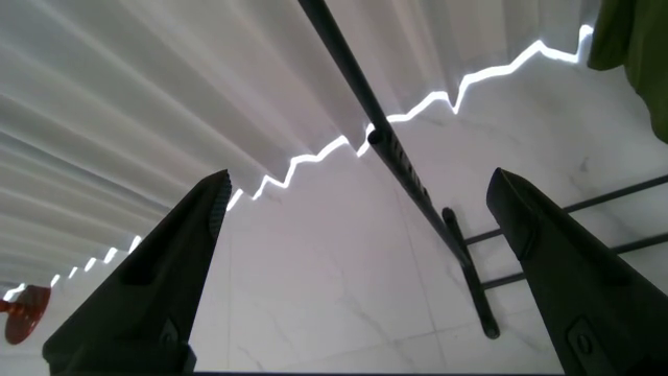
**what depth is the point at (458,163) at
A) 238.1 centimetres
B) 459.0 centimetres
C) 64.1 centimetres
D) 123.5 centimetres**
D) 123.5 centimetres

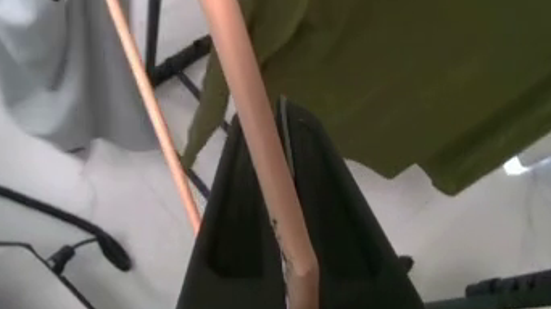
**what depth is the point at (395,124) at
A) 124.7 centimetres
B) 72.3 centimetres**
B) 72.3 centimetres

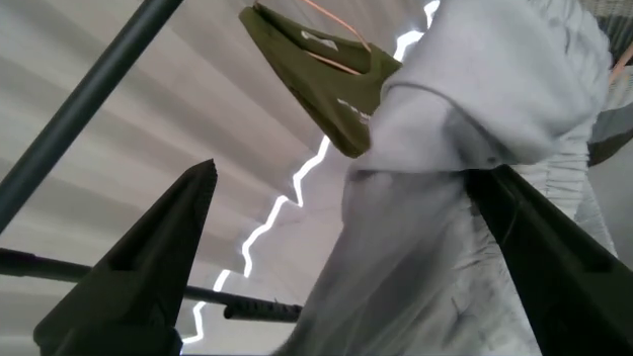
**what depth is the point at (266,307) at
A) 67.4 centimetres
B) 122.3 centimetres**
A) 67.4 centimetres

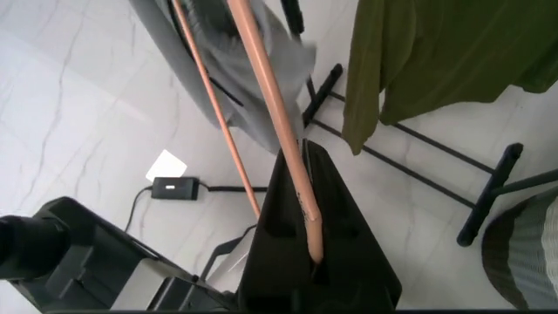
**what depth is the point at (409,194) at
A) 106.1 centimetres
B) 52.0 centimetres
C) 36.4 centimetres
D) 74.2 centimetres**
A) 106.1 centimetres

